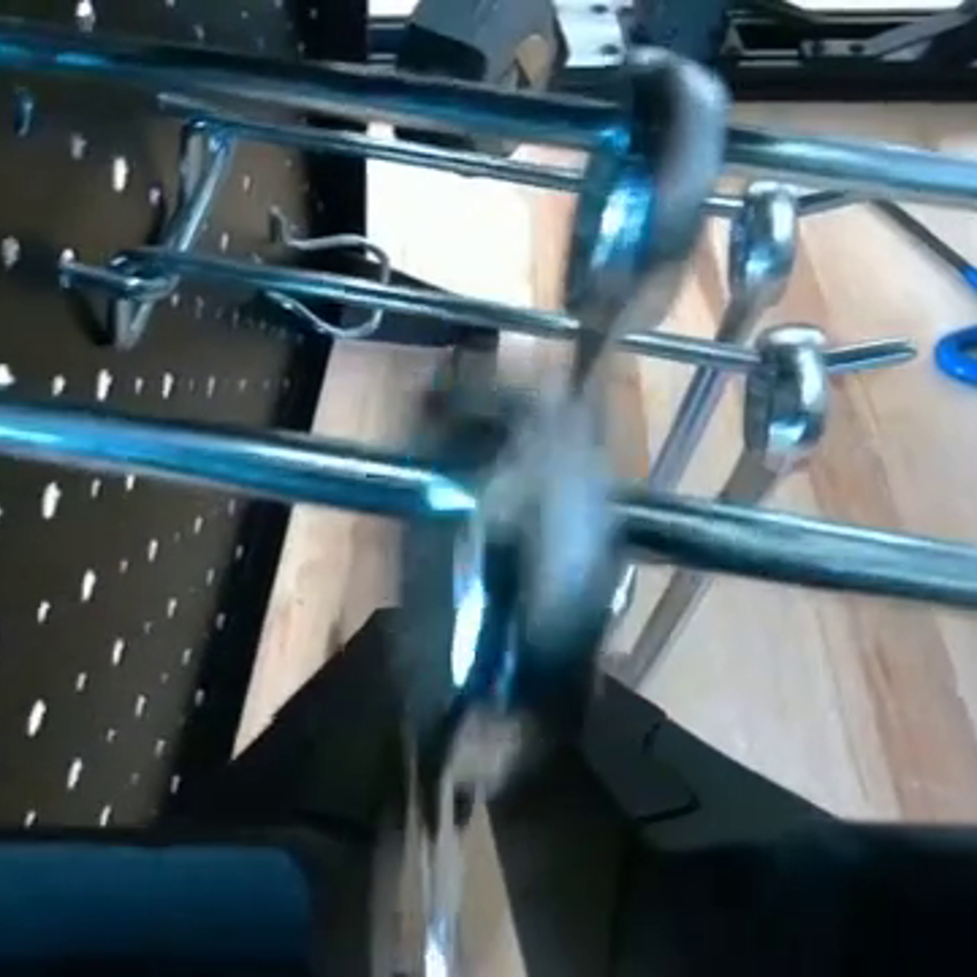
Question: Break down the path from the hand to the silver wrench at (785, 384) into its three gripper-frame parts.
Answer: Roughly 54 mm right, 25 mm up and 38 mm forward.

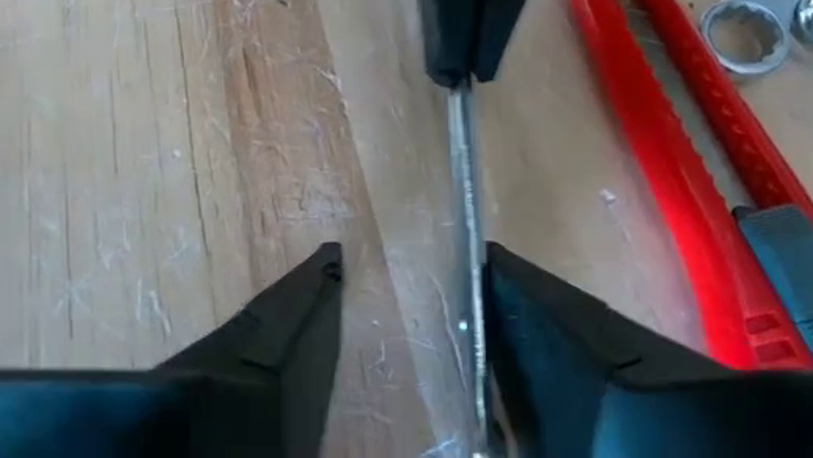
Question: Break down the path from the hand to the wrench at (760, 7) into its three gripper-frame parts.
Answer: Roughly 95 mm right, 52 mm up and 47 mm forward.

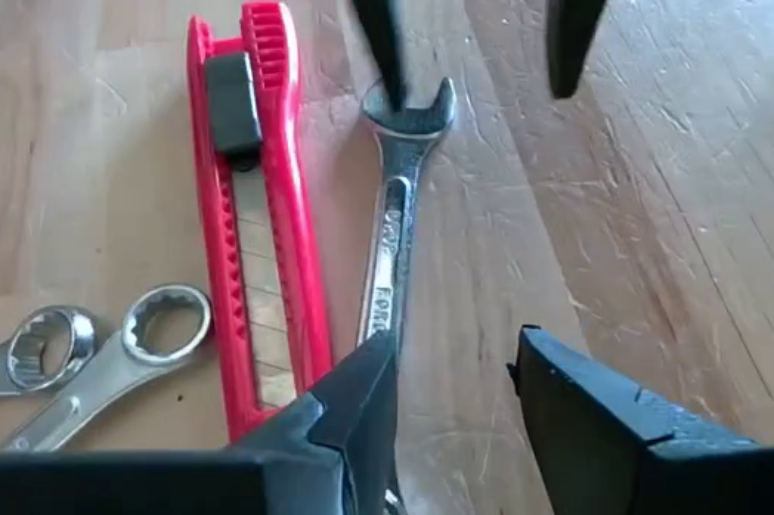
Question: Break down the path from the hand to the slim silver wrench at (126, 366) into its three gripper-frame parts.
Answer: Roughly 82 mm left, 9 mm down and 6 mm forward.

